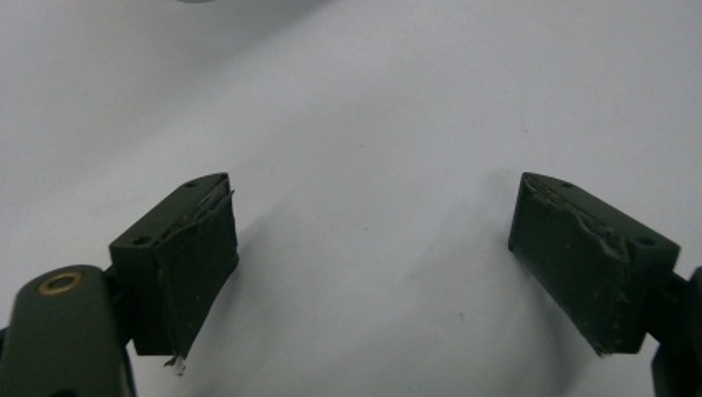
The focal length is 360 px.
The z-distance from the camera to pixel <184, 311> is 7.1 centimetres.
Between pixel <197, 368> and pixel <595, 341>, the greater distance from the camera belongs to pixel <197, 368>.
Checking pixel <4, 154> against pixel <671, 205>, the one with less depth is pixel <671, 205>.
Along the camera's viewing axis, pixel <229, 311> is 9.9 centimetres out.
